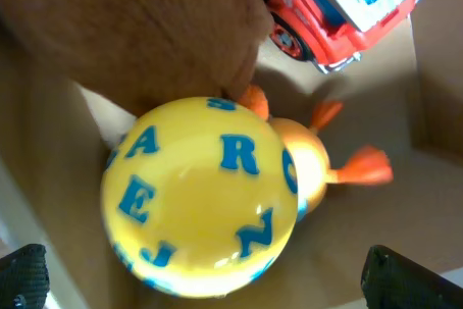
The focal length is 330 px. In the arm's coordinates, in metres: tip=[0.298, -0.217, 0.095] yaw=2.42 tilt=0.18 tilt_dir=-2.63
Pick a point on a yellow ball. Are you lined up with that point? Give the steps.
Yellow ball: at (201, 187)
Going straight down, the gripper lands at: (196, 263)
Error right in the picture ~ 0.002 m
Error up in the picture ~ 0.024 m
Picture right, in the arm's axes = (cos(yaw), sin(yaw)) = (cos(2.42), sin(2.42)) = (-0.751, 0.661)
Picture up, in the arm's axes = (-sin(yaw), cos(yaw)) = (-0.661, -0.751)
Move = error right * picture right + error up * picture up = 0.002 * (-0.751, 0.661) + 0.024 * (-0.661, -0.751) = (-0.017, -0.017) m
Target = tip + move = (0.298, -0.217) + (-0.017, -0.017) = (0.281, -0.234) m
Length of the move = sqrt((-0.017)**2 + (-0.017)**2) = 0.024 m
Lined up (within 0.02 m)? 0.024 >= 0.02, so no
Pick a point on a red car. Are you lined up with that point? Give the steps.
Red car: at (339, 2)
Going straight down, the gripper lands at: (196, 263)
Error right in the picture ~ 0.053 m
Error up in the picture ~ 0.076 m
Picture right, in the arm's axes = (cos(yaw), sin(yaw)) = (cos(2.42), sin(2.42)) = (-0.751, 0.661)
Picture up, in the arm's axes = (-sin(yaw), cos(yaw)) = (-0.661, -0.751)
Move = error right * picture right + error up * picture up = 0.053 * (-0.751, 0.661) + 0.076 * (-0.661, -0.751) = (-0.090, -0.022) m
Target = tip + move = (0.298, -0.217) + (-0.090, -0.022) = (0.208, -0.239) m
Length of the move = sqrt((-0.090)**2 + (-0.022)**2) = 0.093 m
Lined up (within 0.02 m)? 0.093 >= 0.02, so no
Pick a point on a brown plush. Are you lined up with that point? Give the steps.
Brown plush: at (151, 30)
Going straight down, the gripper lands at: (196, 263)
Error right in the picture ~ -0.013 m
Error up in the picture ~ 0.065 m
Picture right, in the arm's axes = (cos(yaw), sin(yaw)) = (cos(2.42), sin(2.42)) = (-0.751, 0.661)
Picture up, in the arm's axes = (-sin(yaw), cos(yaw)) = (-0.661, -0.751)
Move = error right * picture right + error up * picture up = -0.013 * (-0.751, 0.661) + 0.065 * (-0.661, -0.751) = (-0.033, -0.057) m
Target = tip + move = (0.298, -0.217) + (-0.033, -0.057) = (0.265, -0.274) m
Length of the move = sqrt((-0.033)**2 + (-0.057)**2) = 0.066 m
Lined up (within 0.02 m)? 0.066 >= 0.02, so no
